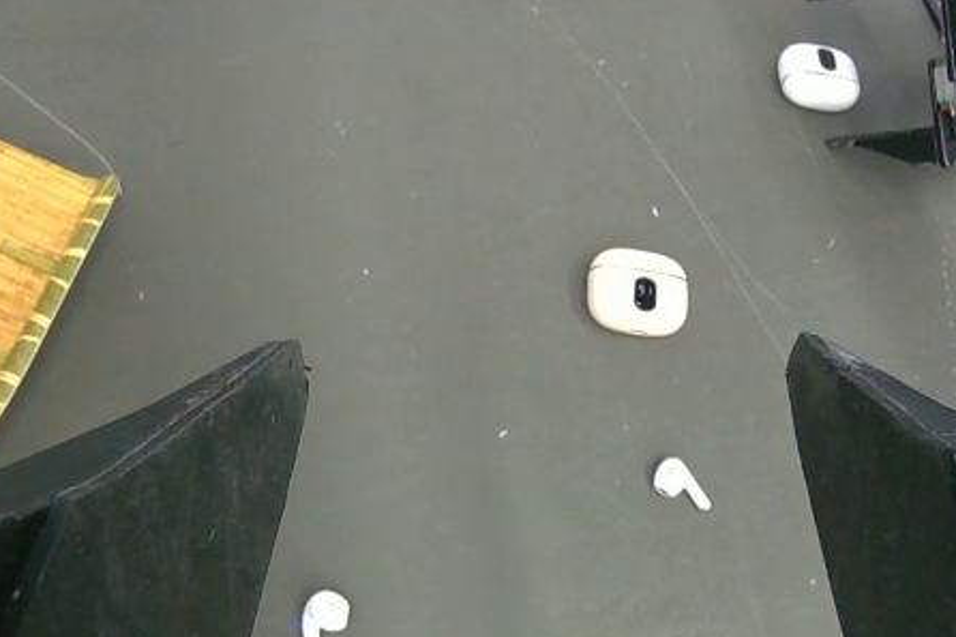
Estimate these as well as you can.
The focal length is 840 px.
How far does the hand need to go straight ahead to be even with the white earbud seen at x=329, y=610 in metres? A rough figure will do.
Answer:
0.03
Can you confirm the white earbud seen at x=329, y=610 lies to the right of the end effector?
Answer:
nope
